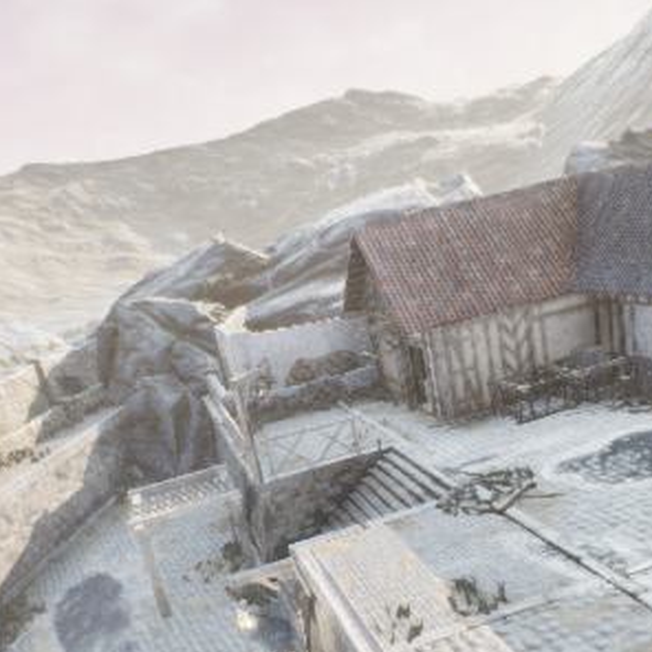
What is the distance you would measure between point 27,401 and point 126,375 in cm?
496

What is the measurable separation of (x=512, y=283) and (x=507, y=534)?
992 centimetres

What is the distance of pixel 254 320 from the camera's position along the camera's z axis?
120ft

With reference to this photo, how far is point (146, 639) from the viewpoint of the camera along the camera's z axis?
17994 mm

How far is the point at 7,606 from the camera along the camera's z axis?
70.8 ft

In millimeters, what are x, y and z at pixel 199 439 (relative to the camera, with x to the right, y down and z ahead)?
(-5851, 5305, 31680)

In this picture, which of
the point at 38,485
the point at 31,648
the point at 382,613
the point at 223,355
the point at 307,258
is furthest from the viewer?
the point at 307,258

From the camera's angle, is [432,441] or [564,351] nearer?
[432,441]

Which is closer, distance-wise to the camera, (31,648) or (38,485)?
(31,648)

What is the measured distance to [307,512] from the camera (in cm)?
1961

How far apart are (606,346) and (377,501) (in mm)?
8884

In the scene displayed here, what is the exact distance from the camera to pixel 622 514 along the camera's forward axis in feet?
43.9

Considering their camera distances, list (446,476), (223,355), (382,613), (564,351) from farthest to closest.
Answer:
(223,355), (564,351), (446,476), (382,613)

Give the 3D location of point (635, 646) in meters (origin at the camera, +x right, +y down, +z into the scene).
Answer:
(4.34, 4.51, 9.43)

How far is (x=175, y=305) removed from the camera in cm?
3592

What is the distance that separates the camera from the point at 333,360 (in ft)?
87.4

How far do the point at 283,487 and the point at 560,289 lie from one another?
10075mm

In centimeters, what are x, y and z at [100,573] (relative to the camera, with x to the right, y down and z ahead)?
(-782, 855, 2286)

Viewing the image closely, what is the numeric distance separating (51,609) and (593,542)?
16790 mm

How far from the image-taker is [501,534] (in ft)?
44.5

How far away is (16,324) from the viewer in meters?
43.3

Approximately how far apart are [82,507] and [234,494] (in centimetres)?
1137

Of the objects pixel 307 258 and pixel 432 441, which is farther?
pixel 307 258
